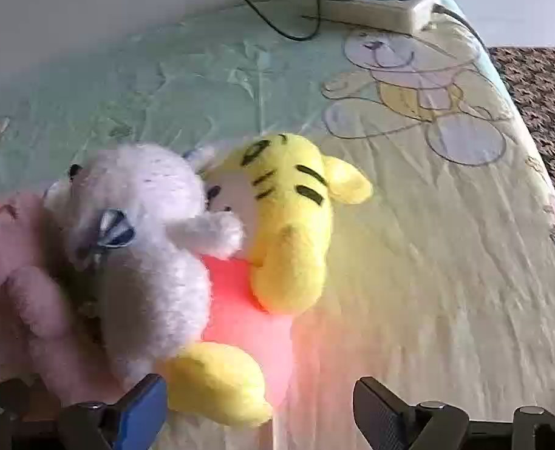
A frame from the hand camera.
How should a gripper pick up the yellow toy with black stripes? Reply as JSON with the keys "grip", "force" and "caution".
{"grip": "close the jaws around its body or an arm", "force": "gentle but firm, since it is soft and squashy", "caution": "the grey toy leans against it and may shift or come along"}
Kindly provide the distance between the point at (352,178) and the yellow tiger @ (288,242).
6.5 cm or so.
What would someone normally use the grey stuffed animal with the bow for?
Cuddling, playing or decoration
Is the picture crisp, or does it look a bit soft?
It looks a bit soft, with fine details slightly smeared.
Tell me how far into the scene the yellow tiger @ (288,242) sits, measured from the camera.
About 20.7 cm.
